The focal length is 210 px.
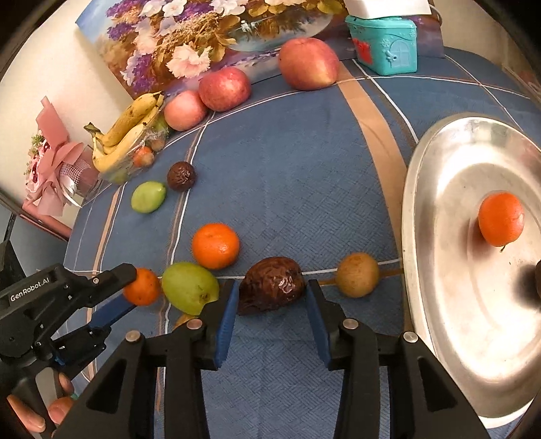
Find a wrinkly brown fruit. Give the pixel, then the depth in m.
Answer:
(272, 285), 0.113 m

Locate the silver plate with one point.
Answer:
[440, 324]

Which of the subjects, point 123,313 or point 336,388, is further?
point 123,313

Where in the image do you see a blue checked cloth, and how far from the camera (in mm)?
[287,176], 168 mm

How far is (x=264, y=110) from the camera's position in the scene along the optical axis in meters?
0.221

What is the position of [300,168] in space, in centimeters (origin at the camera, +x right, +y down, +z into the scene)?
(2.5, -5.2, 16.5)

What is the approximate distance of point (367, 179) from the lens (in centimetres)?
13.8

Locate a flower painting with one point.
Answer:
(189, 37)

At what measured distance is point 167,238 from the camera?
20.4 centimetres

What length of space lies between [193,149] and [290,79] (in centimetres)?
15.5

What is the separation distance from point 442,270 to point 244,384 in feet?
0.494

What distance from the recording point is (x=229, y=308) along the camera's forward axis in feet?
0.298

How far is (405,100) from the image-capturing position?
14.6cm

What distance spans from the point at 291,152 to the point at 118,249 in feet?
0.883

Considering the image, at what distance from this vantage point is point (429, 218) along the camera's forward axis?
102mm

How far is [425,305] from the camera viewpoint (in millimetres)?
73

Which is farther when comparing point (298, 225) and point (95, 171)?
point (95, 171)

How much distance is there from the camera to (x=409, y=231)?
87 millimetres

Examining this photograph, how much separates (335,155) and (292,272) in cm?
10.2

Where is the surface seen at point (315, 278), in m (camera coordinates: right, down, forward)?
(0.029, 0.030, 0.130)

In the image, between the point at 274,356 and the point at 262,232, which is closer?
the point at 274,356
